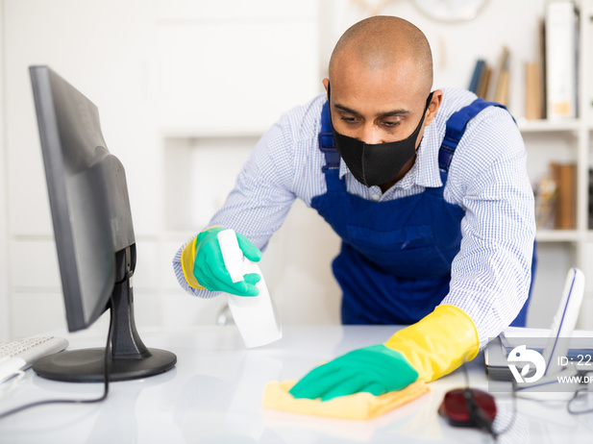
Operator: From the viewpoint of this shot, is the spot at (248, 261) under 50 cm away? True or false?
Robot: false
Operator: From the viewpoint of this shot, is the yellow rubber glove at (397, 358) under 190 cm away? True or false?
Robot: true
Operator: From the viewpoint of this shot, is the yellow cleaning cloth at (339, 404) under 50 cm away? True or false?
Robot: false
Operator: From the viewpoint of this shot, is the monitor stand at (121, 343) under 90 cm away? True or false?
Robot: false
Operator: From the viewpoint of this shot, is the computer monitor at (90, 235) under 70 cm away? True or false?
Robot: false
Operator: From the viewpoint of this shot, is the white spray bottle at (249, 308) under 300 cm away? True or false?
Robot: true
